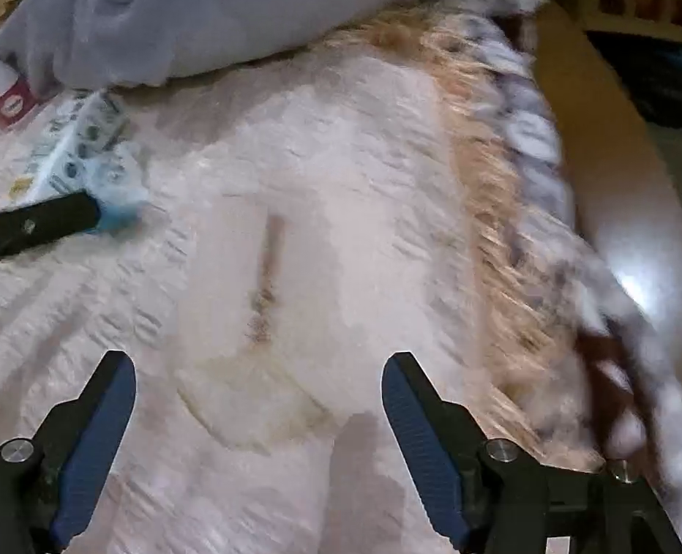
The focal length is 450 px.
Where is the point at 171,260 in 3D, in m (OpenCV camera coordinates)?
(-0.084, -0.008, 0.214)

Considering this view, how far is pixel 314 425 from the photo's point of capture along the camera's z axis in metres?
0.146

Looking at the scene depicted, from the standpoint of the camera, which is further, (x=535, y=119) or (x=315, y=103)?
(x=315, y=103)

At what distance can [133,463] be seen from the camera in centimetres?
15.3

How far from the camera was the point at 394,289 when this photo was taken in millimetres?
170

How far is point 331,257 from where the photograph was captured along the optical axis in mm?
185

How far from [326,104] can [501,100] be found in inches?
3.74

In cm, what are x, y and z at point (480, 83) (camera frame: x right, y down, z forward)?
(7.4, -9.4, 20.5)

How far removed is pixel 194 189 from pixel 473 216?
0.152 metres

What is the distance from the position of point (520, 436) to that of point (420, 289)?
0.215 ft

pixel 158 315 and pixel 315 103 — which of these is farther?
pixel 315 103

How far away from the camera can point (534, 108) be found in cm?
19.5

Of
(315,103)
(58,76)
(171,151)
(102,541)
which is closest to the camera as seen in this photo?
(102,541)

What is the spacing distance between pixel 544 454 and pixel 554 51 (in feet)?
0.801

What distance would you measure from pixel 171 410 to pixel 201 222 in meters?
0.100

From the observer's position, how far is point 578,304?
0.144 m

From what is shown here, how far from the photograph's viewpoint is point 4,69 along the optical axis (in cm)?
34.8

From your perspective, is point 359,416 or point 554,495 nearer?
point 554,495

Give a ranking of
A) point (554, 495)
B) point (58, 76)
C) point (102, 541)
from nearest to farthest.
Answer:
point (554, 495) → point (102, 541) → point (58, 76)

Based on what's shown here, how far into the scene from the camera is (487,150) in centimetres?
18.1

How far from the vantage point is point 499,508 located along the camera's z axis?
0.067m

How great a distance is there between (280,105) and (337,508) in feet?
0.703

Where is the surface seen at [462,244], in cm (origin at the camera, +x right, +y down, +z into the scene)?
(4.6, -1.2, 16.7)
